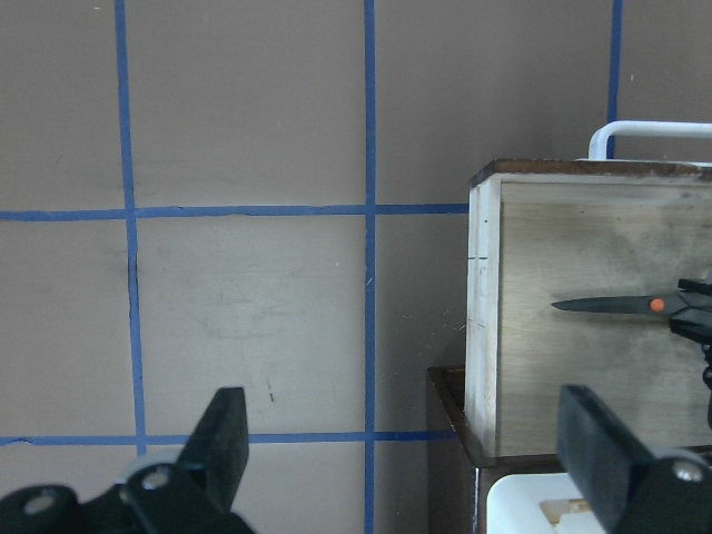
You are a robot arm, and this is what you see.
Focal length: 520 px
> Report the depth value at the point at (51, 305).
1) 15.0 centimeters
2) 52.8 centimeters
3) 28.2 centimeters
2
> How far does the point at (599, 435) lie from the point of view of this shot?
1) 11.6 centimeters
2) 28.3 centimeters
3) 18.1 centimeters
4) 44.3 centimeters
1
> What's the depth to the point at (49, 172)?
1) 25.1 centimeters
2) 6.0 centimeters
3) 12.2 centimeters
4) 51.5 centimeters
4
